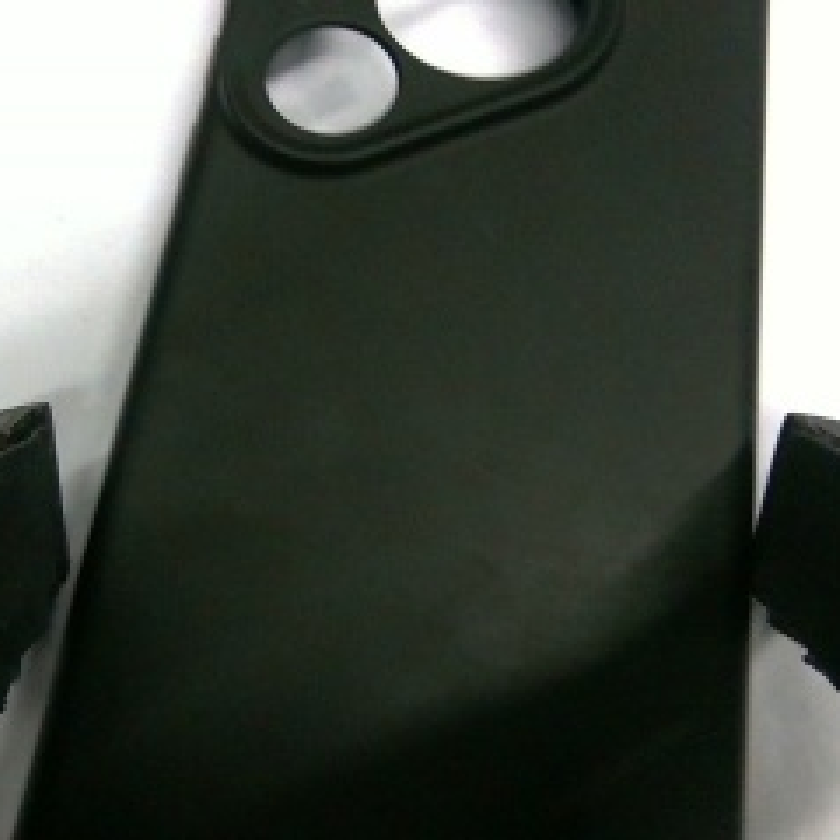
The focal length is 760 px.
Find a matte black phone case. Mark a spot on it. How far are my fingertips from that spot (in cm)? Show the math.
Where the fingertips would meet: pixel (404, 471), depth ≈ 11.4 cm
Matte black phone case: pixel (407, 631), depth ≈ 7.9 cm
Ahead = object depth − fingertip depth = 7.9 − 11.4 = -3.5 cm
Right of the fingertips ≈ -0.2 cm
Down from the fingertips ≈ 1.5 cm
Straight-line distance = √(ahead² + right² + down²) = √((-3.5)² + (-0.2)² + 1.5²) = 3.8 cm
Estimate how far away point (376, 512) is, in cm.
8.2
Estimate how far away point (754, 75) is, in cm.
10.9
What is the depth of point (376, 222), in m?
0.091
